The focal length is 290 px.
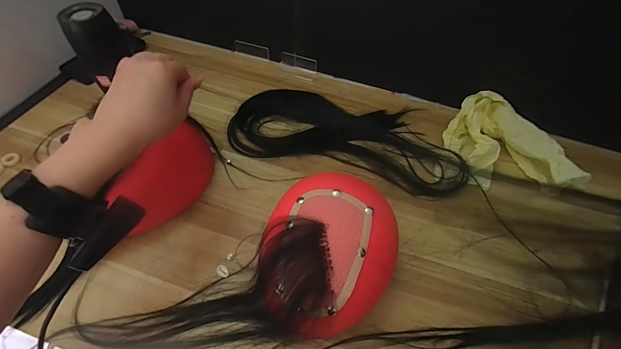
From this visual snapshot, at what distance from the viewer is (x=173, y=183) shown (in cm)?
41.3

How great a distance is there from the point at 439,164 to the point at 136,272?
1.585 feet

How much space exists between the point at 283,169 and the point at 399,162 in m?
0.201

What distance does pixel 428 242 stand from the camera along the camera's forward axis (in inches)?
16.86

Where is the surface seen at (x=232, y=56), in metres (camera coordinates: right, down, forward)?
(-0.174, -0.263, 0.654)

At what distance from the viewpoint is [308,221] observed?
0.993 ft

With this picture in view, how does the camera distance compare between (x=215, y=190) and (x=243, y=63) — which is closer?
(x=215, y=190)

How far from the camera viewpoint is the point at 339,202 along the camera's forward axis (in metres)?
0.315

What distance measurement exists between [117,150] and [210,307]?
0.705 feet

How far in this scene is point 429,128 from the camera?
1.819 ft

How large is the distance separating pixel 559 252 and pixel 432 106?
0.325 meters

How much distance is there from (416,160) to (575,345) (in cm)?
31.1

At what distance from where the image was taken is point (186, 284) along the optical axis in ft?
1.221

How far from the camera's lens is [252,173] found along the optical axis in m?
0.480

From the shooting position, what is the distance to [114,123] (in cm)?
26.1

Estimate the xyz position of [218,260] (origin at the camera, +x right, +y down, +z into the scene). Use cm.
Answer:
(-12.3, 11.5, 39.1)

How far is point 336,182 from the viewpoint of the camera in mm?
369

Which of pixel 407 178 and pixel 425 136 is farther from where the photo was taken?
pixel 425 136

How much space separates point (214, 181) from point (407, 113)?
0.390 meters

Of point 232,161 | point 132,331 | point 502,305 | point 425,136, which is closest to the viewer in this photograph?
point 132,331

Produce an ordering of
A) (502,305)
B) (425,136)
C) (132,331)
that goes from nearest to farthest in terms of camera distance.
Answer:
(132,331) → (502,305) → (425,136)

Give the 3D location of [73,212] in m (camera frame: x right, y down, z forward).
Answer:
(-0.203, 0.033, 0.251)

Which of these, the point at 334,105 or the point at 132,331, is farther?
the point at 334,105
